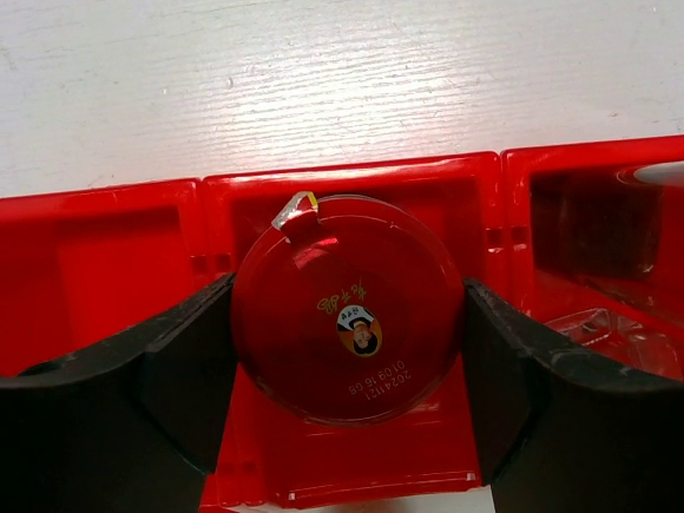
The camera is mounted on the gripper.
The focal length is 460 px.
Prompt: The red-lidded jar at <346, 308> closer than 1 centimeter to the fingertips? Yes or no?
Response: no

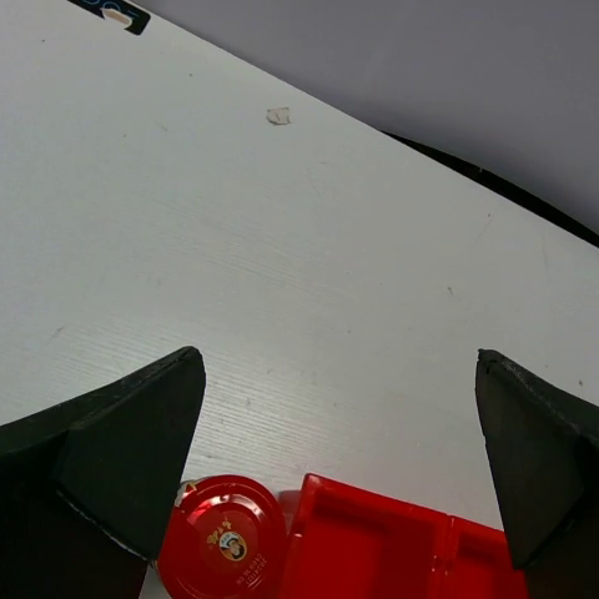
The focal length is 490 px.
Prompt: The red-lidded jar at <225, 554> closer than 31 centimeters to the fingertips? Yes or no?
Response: yes

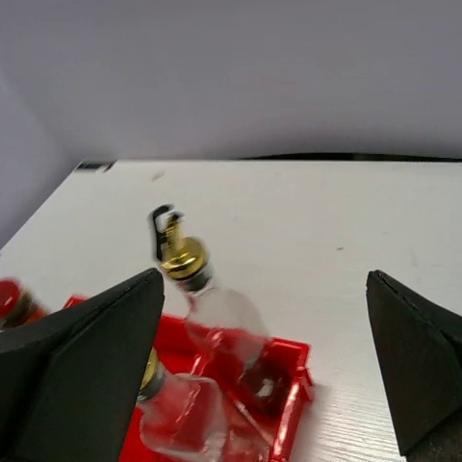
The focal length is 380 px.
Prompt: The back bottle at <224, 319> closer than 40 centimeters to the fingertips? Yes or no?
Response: yes

